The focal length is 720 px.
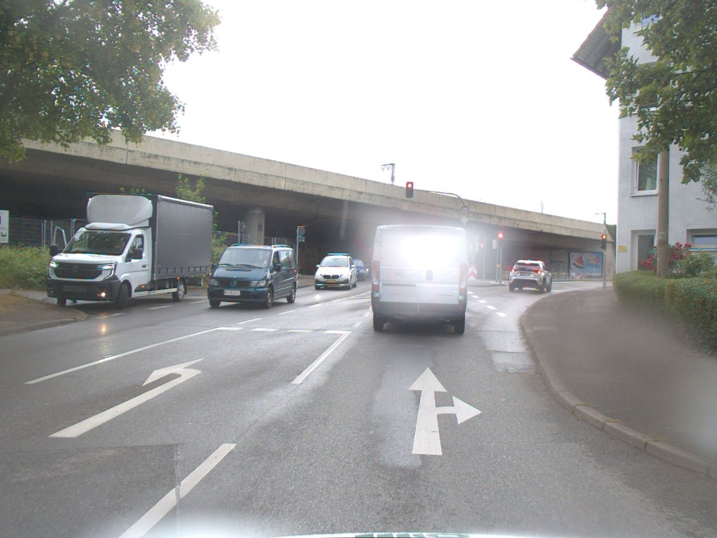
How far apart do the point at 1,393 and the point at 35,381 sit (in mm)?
940

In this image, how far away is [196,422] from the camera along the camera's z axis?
7.09 m

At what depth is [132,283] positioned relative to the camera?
20.8m

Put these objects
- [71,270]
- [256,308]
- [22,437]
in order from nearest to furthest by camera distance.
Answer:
[22,437]
[71,270]
[256,308]

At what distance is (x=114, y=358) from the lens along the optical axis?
37.4 ft

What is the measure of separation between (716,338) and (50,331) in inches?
494

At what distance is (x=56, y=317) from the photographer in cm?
1745

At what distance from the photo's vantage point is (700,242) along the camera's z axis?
2341 centimetres

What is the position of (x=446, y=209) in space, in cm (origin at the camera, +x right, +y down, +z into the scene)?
(750, -483, 6139)

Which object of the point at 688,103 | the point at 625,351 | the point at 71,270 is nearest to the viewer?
the point at 688,103

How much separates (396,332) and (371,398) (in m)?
6.73

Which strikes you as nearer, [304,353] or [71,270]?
[304,353]

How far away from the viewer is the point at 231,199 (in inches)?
1944

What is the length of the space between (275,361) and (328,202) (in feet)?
145

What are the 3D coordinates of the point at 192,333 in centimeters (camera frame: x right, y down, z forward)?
(-342, 126, 1505)

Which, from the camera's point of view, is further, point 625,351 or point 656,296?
point 656,296

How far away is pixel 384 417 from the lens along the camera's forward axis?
744 centimetres

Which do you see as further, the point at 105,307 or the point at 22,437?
the point at 105,307

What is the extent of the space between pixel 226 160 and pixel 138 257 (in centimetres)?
2618

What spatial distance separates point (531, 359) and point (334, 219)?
153 feet

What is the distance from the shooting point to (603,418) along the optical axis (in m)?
7.23

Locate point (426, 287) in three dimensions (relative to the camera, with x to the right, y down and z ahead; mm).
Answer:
(1394, 364, 14844)

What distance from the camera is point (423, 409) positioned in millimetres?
7838
